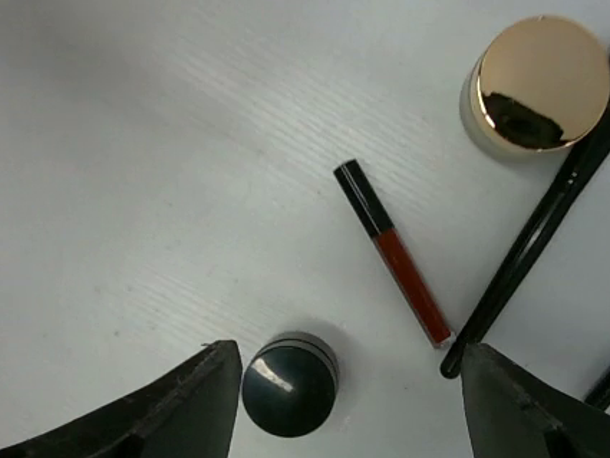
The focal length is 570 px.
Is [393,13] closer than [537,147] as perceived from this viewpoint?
No

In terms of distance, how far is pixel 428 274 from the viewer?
0.28 metres

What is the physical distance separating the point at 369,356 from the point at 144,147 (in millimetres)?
158

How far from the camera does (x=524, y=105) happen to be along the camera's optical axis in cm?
23.2

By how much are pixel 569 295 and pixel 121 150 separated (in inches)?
9.44

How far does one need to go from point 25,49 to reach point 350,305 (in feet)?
0.69

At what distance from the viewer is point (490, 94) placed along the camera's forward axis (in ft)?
0.77

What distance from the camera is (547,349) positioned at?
0.908 feet

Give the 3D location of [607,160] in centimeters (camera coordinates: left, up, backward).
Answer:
(-15.0, 3.4, -27.1)

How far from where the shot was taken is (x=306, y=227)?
0.29 meters

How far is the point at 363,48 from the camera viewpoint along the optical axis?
0.931 feet

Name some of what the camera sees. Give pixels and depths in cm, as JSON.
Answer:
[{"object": "bench", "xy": [66, 145], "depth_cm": 30.3}, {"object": "round black compact", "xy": [289, 385], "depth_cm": 25.8}]

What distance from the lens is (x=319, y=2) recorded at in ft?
0.94

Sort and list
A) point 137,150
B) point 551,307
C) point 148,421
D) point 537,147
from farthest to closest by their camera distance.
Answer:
point 137,150 → point 551,307 → point 537,147 → point 148,421

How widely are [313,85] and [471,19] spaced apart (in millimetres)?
83

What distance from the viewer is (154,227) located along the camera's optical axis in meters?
0.30

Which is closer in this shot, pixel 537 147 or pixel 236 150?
pixel 537 147

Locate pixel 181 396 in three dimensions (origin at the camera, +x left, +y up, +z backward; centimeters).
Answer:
(2.2, -3.0, -10.0)
